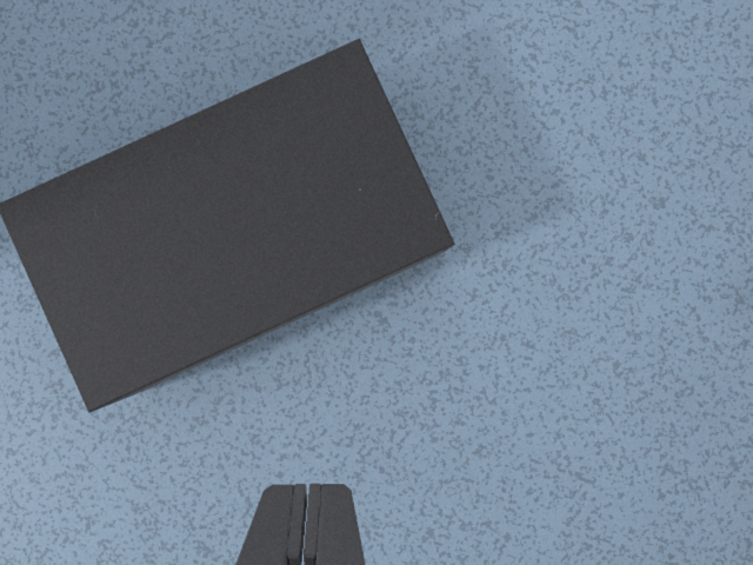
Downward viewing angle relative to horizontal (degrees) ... 89 deg
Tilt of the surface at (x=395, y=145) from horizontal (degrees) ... 0 deg
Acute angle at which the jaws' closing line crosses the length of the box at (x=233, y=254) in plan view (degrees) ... 25 deg
